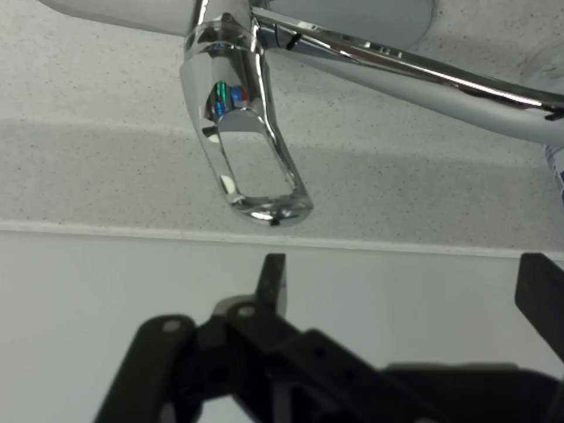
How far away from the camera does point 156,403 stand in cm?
8.6

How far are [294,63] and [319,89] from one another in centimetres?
3.1

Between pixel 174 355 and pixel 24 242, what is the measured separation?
288 millimetres

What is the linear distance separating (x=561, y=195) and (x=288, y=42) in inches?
8.49

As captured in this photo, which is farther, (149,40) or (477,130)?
(477,130)

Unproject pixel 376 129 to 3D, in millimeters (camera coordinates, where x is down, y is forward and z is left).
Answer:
(-72, 375, -84)

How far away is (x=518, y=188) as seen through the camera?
38.8 centimetres

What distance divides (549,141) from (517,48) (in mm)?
156

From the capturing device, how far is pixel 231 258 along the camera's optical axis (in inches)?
13.53

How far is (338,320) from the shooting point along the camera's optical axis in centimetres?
32.5

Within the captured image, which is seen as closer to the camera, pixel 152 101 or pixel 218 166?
pixel 218 166

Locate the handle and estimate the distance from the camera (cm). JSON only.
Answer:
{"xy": [241, 120], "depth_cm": 21.5}

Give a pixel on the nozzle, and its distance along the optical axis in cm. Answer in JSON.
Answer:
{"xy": [466, 99], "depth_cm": 18.6}

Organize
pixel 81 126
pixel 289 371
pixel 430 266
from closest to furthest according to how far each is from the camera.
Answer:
pixel 289 371, pixel 430 266, pixel 81 126

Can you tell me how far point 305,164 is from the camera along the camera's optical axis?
38.3 centimetres

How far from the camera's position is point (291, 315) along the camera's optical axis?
32.5 centimetres

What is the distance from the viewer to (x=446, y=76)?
0.615ft

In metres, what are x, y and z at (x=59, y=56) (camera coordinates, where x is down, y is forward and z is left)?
(-0.111, 0.323, 0.158)

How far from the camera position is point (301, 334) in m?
0.099
